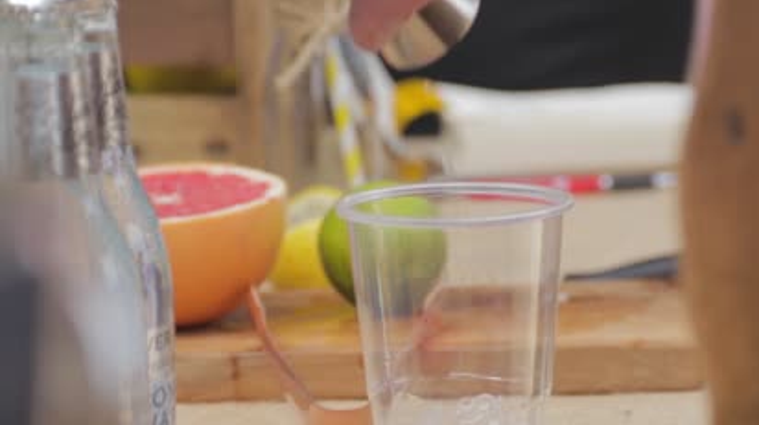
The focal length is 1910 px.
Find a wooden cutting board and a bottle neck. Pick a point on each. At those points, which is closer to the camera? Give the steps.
Wooden cutting board: pixel (336, 363), depth ~ 88.6 cm
Bottle neck: pixel (105, 78), depth ~ 61.8 cm
Depths: 61.8 < 88.6
Closer: bottle neck
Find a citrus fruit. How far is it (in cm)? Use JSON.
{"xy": [216, 232], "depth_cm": 93.6}
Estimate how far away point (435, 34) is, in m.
0.88
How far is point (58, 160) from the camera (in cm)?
57.3
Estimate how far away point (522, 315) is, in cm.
75.8
